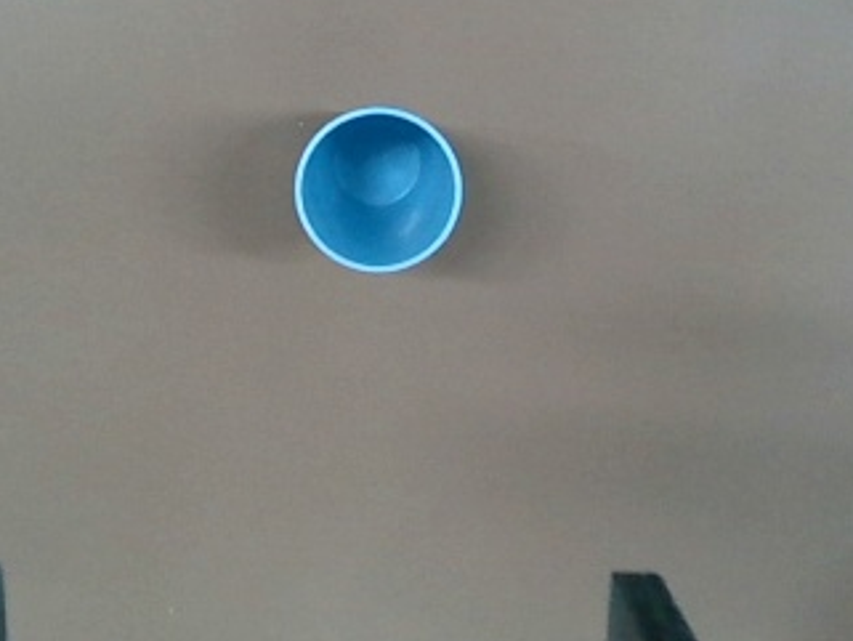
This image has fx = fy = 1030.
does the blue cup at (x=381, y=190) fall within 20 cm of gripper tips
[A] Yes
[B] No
B
